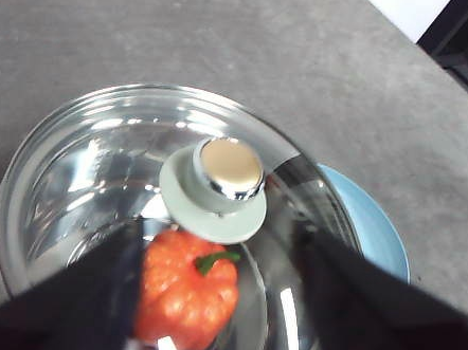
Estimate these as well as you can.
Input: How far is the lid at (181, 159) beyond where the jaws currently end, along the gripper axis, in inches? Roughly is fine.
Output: 6 in
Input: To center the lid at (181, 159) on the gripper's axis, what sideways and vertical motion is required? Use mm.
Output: 25 mm to the left, then 46 mm down
